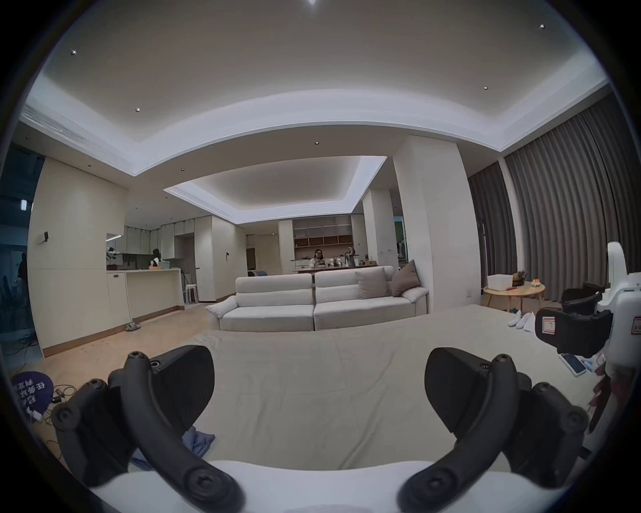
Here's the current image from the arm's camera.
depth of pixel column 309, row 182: 405.9 centimetres.
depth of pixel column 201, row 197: 370.5 centimetres.
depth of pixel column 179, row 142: 172.0 centimetres.
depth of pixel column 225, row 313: 210.7 centimetres.
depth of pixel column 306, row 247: 556.1 centimetres.
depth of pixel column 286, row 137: 192.6 centimetres.
